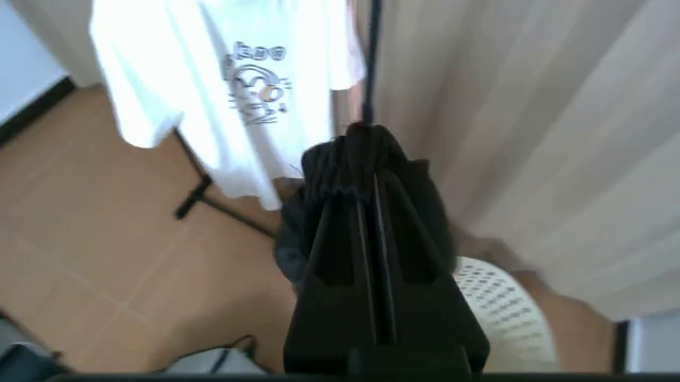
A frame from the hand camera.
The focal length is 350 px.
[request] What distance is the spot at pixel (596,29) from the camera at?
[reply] 0.579 m
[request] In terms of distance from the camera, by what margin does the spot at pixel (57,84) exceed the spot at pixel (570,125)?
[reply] 1.168 m
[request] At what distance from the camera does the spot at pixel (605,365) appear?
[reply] 1.189 m
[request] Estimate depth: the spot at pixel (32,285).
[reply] 1.320 m
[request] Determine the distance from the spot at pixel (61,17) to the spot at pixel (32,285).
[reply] 1.067 m
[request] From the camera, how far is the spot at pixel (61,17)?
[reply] 1.369 m
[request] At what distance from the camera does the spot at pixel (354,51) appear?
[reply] 0.827 m
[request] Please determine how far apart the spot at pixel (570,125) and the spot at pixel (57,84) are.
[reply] 2.388 m
